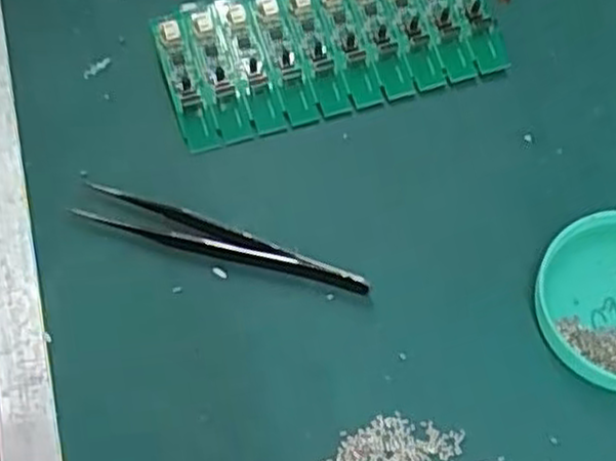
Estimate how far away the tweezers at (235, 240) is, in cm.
29.3
